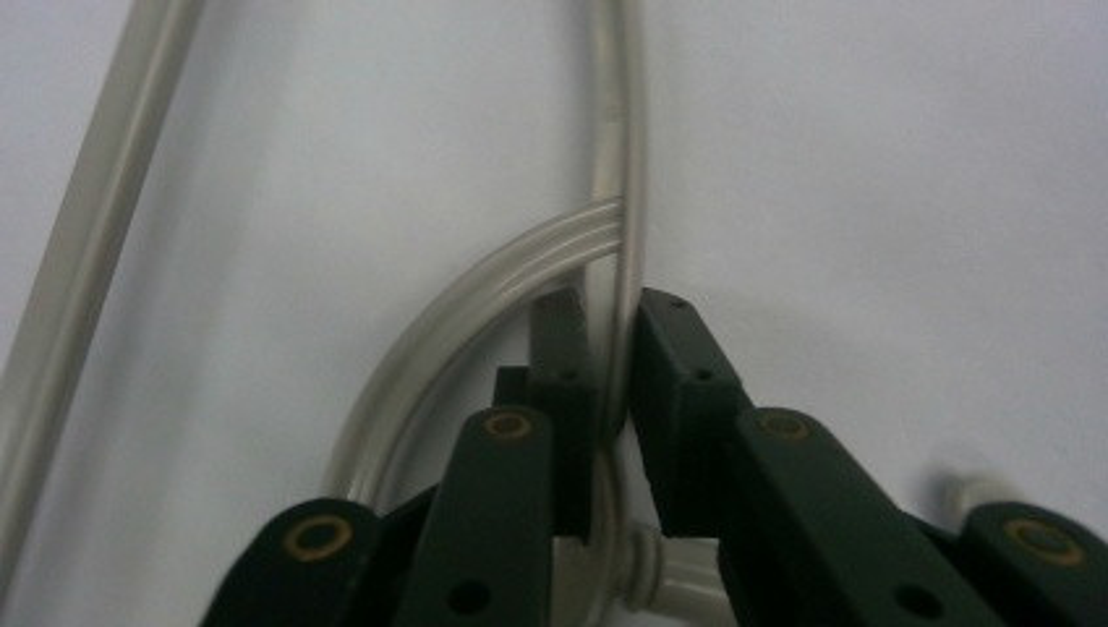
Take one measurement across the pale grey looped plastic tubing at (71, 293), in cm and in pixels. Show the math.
Physical size ≈ 1.5 cm
Edge pixels: (34, 281), (101, 303)
Size in pixels = sqrt((101 - 34)^2 + (303 - 281)^2) = 71 px
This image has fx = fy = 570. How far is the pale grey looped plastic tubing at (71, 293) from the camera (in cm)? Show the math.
Depth = focal length * physical size / size in pixels = 570 * 1.5 / 71 = 12.0 cm
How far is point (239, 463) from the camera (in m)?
0.112
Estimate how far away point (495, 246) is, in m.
0.113
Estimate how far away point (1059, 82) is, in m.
0.111
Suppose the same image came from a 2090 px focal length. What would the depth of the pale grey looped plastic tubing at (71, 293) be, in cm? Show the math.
Depth = focal length * physical size / size in pixels = 2090 * 1.5 / 71 = 44.2 cm
